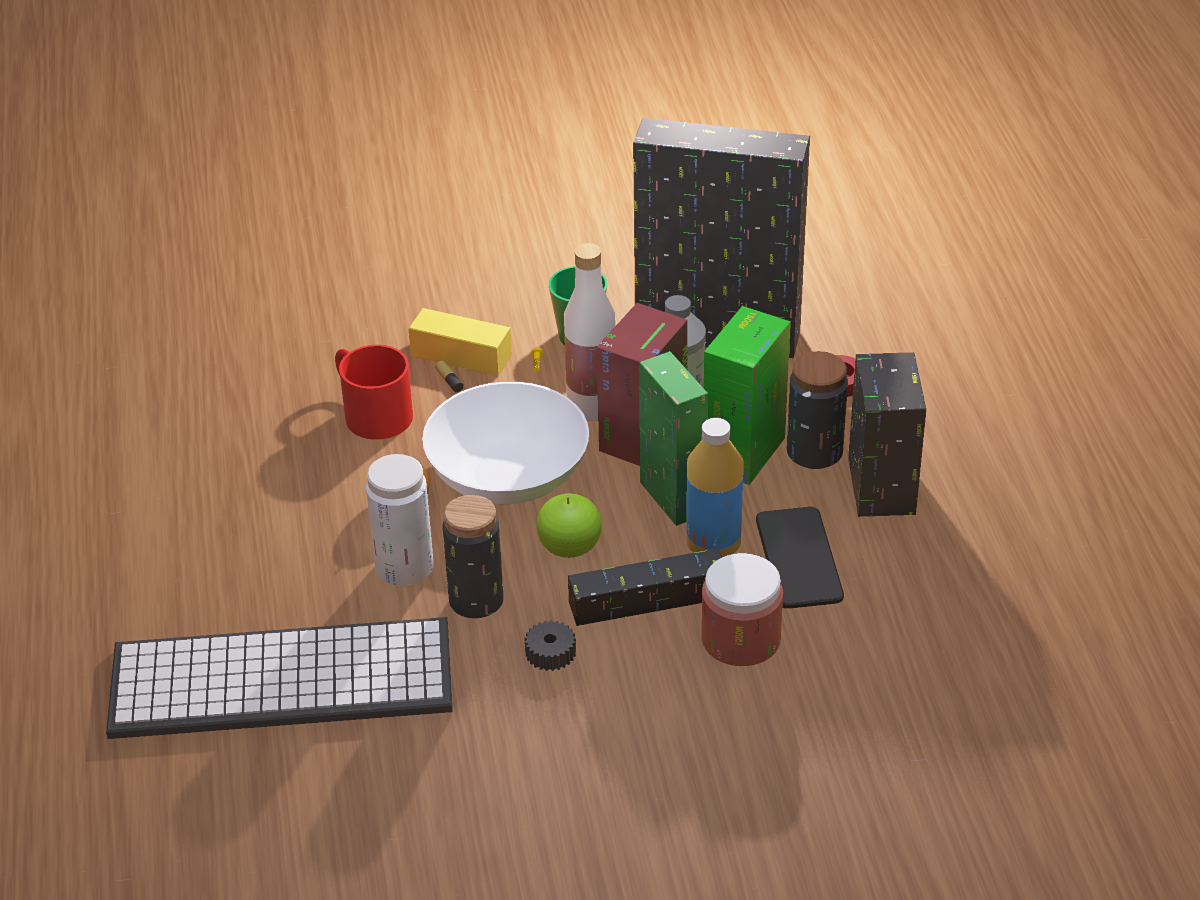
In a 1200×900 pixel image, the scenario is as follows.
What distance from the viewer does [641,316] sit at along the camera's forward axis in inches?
103.84

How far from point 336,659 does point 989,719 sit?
2.259 feet

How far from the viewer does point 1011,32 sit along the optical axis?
11.115 feet

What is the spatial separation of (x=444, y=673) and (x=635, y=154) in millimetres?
668

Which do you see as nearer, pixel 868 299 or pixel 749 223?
pixel 749 223

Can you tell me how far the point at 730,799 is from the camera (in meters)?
2.303

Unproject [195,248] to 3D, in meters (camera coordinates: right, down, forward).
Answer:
(-0.533, -0.266, 3.021)

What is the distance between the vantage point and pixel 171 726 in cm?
237.3

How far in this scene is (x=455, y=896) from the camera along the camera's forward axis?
7.280ft

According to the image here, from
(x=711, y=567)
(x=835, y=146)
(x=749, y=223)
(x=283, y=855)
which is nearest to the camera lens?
(x=283, y=855)

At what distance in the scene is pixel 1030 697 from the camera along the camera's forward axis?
7.871 feet

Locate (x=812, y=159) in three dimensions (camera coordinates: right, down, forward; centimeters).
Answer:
(29.2, -39.9, 314.9)

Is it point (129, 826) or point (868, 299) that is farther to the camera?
point (868, 299)

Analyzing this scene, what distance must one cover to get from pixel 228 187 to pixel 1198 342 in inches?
51.16

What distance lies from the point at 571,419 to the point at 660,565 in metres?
0.265

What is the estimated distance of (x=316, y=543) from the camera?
2.594m

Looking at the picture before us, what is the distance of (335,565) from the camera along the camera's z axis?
256.7 cm
